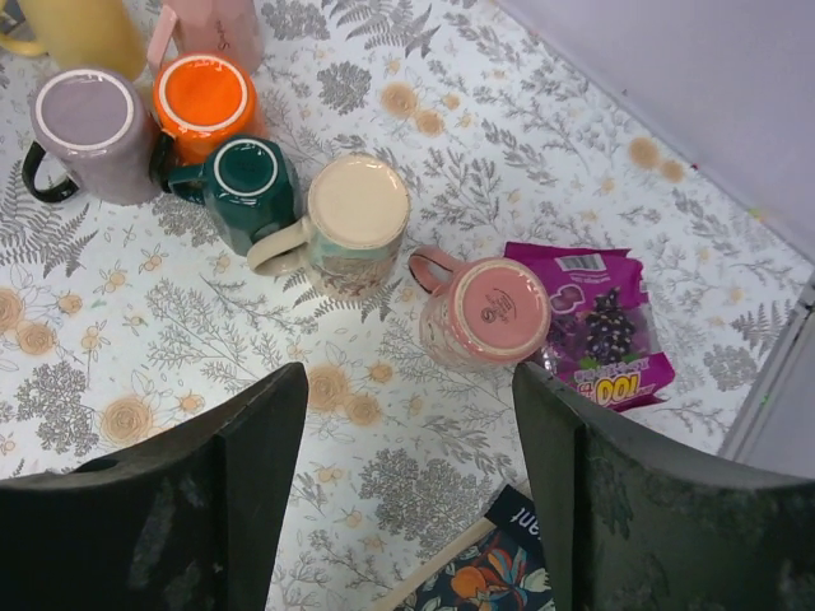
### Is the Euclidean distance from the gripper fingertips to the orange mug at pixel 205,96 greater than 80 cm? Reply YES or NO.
NO.

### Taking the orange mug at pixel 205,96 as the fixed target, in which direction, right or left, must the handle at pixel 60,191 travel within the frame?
Right.

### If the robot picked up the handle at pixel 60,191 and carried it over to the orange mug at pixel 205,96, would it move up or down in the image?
Up.

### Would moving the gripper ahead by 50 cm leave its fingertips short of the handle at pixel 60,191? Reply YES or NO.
NO.

